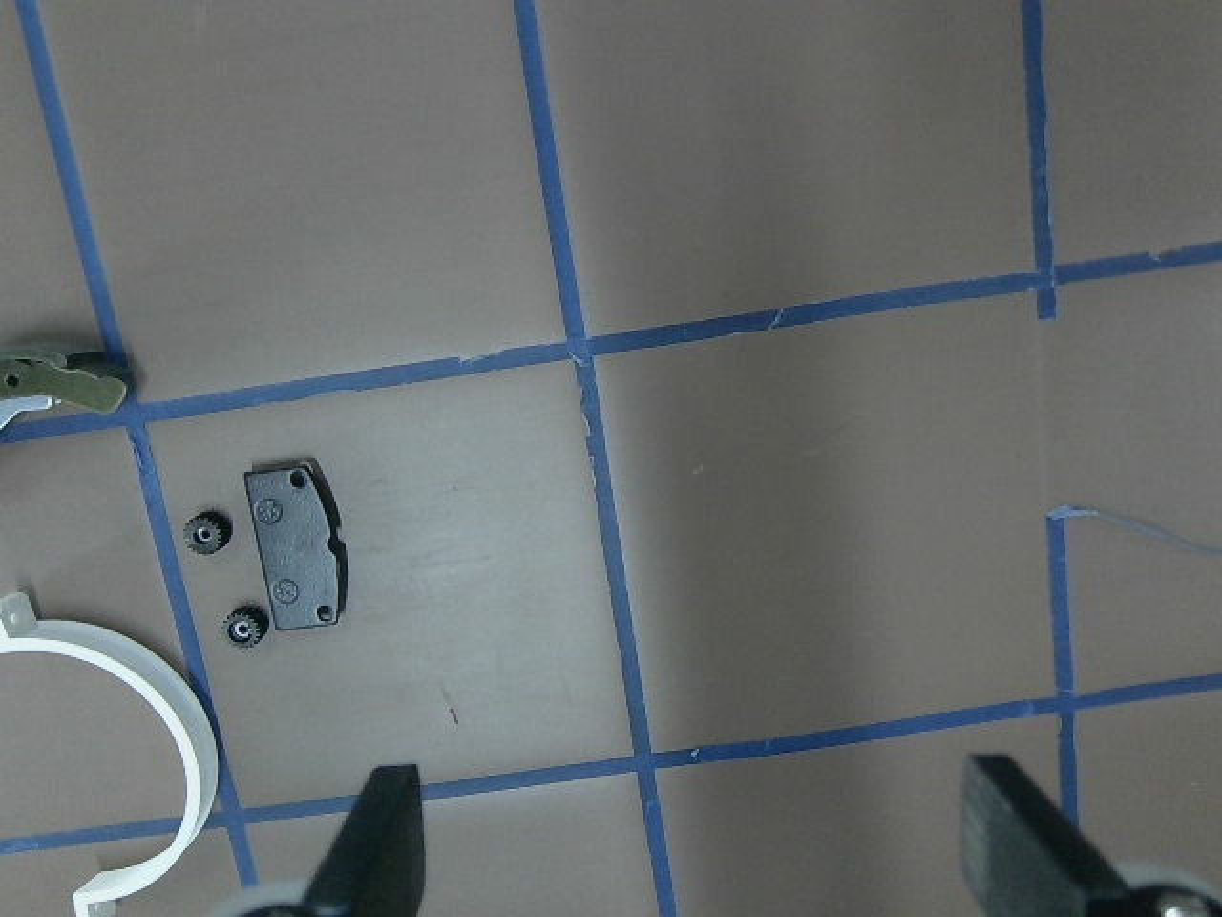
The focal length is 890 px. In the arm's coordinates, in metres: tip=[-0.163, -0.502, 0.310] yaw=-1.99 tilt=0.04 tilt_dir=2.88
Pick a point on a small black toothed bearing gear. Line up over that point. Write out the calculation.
Small black toothed bearing gear: at (210, 530)
Going straight down, the gripper lands at: (639, 479)
Gap right in the image ≈ -0.228 m
Gap up in the image ≈ -0.021 m
Image right, in the arm's axes = (cos(yaw), sin(yaw)) = (cos(-1.99), sin(-1.99)) = (-0.407, -0.913)
Image up, in the arm's axes = (-sin(yaw), cos(yaw)) = (0.913, -0.407)
Move = gap right × image right + gap up × image up = -0.228 × (-0.407, -0.913) + (-0.021) × (0.913, -0.407) = (0.074, 0.217) m
New position = tip + move = (-0.163, -0.502) + (0.074, 0.217) = (-0.089, -0.285) m
Length of the move = √(0.074² + 0.217²) = 0.229 m
Lined up before moving (within 0.02 m)? 0.229 ≥ 0.02, so no
